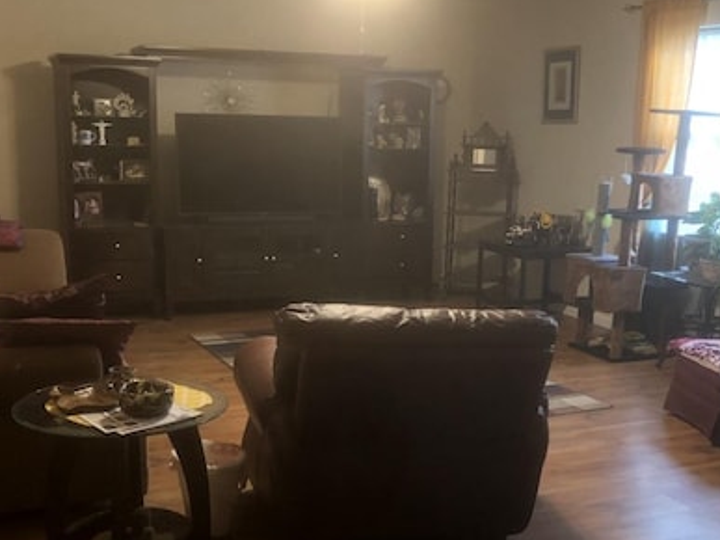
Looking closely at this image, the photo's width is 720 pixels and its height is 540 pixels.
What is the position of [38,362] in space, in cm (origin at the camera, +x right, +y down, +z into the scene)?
(-102, 29, 290)

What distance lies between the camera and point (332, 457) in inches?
103

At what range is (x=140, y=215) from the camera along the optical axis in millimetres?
6701

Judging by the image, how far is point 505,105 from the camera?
740cm

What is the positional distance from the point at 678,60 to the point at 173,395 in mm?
4190

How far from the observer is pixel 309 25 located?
7.12 metres

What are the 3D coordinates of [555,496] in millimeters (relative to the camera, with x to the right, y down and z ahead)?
(749, 866, 3435)

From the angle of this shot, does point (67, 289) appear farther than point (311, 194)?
No

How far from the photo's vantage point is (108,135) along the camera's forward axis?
21.0 ft

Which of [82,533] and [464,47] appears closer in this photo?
[82,533]

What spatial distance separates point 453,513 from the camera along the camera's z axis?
2.77 meters

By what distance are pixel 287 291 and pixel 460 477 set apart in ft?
13.8

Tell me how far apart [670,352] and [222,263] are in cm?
316

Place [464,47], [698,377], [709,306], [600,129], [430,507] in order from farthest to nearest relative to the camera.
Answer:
[464,47] > [600,129] > [709,306] > [698,377] > [430,507]

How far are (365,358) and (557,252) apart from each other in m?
4.07

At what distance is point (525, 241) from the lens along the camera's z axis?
6.47m

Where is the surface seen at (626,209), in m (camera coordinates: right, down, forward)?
(1.63, -0.37, 5.56)

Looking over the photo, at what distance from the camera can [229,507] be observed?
2995 mm

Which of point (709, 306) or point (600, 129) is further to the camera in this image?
point (600, 129)

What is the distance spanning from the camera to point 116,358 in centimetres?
306

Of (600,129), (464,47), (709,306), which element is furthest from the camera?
(464,47)

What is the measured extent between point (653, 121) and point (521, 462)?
12.0ft

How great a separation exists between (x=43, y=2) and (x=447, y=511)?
5030mm
